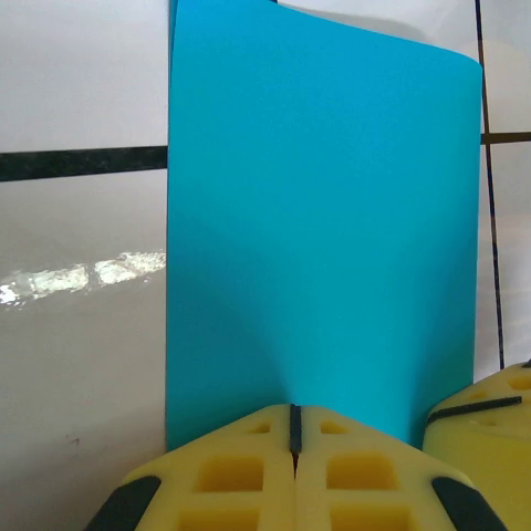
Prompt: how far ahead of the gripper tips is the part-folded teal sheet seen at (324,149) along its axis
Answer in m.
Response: I'd say 0.032 metres.

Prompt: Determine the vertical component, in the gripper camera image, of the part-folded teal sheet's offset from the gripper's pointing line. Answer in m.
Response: Roughly 0.052 metres up.

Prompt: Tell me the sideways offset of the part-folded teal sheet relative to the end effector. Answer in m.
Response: Looks like 0.007 metres right.

